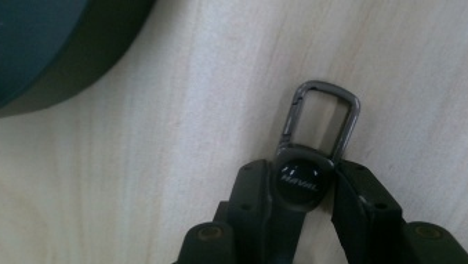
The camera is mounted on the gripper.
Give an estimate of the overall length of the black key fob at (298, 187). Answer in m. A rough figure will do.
0.04 metres or so.
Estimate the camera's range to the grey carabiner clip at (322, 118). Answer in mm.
Approximately 101 millimetres.
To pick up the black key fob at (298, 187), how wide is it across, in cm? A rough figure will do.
Somewhere near 2 centimetres.
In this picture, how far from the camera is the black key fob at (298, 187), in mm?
Close to 87 millimetres.
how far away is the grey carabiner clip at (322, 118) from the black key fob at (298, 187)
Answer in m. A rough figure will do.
About 0.03 metres, straight-line.
